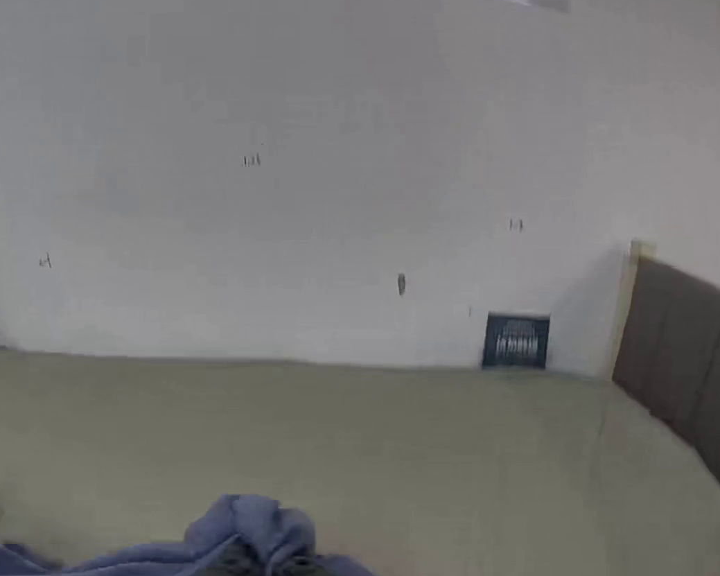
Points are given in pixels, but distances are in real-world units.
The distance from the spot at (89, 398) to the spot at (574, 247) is 118.0cm.
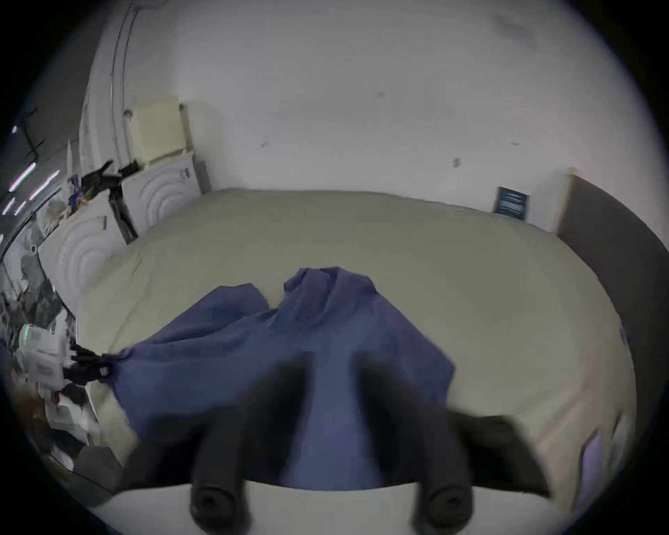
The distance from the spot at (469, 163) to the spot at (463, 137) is 11.6cm.
